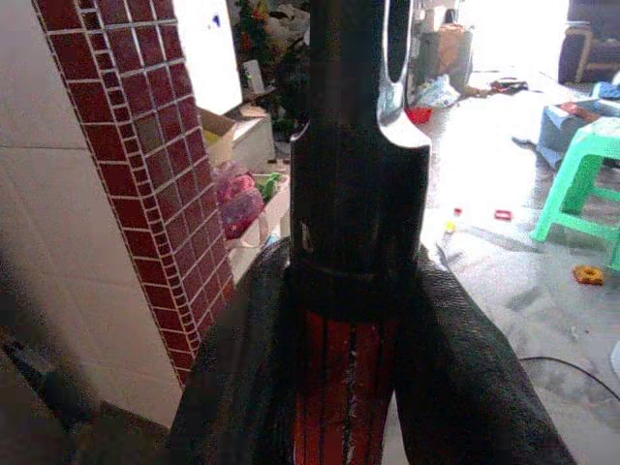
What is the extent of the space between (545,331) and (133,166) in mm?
1107

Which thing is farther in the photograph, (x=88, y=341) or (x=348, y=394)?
(x=88, y=341)

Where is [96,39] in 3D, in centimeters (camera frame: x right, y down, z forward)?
(-22.1, -19.6, 40.3)

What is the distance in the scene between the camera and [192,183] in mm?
592

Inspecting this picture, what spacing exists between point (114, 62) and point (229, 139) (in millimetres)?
666

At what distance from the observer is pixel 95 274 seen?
62.5 centimetres

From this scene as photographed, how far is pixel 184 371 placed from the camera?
2.254 feet

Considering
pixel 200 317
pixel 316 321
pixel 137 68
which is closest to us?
pixel 316 321

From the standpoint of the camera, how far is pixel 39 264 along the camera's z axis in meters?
0.66

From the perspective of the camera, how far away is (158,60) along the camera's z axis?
49.6 centimetres

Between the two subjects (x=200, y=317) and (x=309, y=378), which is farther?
(x=200, y=317)

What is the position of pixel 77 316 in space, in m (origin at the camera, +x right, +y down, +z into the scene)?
(-0.427, 0.156, 0.716)

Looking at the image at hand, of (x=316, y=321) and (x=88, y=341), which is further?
(x=88, y=341)

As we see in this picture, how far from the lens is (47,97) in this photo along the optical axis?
0.46 metres

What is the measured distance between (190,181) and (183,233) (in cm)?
7.9

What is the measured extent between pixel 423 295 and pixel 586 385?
3.724 ft

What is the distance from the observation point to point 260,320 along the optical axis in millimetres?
66

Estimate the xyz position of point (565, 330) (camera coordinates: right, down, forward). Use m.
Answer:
(0.692, 0.276, 1.077)

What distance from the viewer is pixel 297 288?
0.234 ft

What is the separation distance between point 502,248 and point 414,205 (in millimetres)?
1496

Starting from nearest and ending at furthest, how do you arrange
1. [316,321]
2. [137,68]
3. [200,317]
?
[316,321] < [137,68] < [200,317]

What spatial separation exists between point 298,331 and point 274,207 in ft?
3.23

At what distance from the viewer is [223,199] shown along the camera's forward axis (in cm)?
88.2
